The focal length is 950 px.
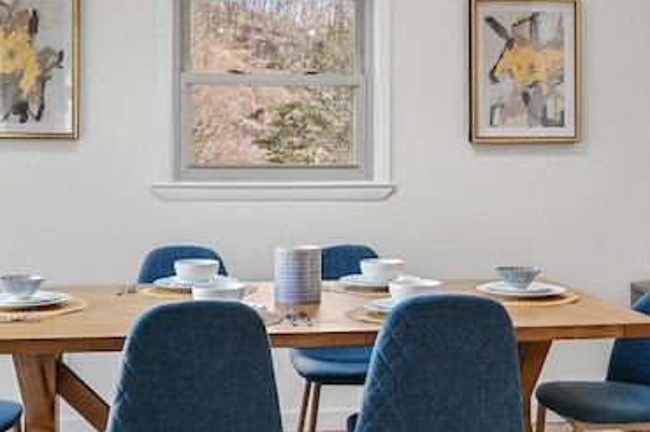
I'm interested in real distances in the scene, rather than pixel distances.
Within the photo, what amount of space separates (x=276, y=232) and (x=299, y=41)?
0.87 m

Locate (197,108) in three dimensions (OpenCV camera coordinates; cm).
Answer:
(-56, -48, 420)

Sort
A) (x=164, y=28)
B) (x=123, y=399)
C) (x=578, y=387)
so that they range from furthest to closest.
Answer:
1. (x=164, y=28)
2. (x=578, y=387)
3. (x=123, y=399)

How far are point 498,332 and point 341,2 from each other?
232cm

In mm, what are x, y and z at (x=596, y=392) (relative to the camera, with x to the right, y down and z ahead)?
(847, 550, 2962)

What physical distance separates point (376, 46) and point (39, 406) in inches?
86.3

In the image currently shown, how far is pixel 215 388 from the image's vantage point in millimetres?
2232

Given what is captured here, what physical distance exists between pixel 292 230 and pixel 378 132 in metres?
0.58

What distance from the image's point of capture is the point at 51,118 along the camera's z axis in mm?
4000

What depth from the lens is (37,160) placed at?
159 inches

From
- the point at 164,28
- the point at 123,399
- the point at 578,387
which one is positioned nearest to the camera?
the point at 123,399

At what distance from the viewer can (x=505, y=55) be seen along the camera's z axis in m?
4.19

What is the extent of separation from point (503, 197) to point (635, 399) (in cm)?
153

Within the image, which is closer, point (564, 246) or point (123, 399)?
point (123, 399)

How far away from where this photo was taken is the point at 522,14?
13.7ft

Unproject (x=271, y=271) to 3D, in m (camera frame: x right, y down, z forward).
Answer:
(-0.23, 0.24, 4.17)

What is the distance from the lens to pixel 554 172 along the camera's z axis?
427cm

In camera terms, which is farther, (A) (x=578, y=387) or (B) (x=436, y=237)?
(B) (x=436, y=237)

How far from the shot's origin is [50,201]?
4048 millimetres

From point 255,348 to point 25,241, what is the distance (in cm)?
211

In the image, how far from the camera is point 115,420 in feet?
7.35

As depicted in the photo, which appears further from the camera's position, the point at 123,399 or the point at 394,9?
the point at 394,9

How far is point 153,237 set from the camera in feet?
13.4
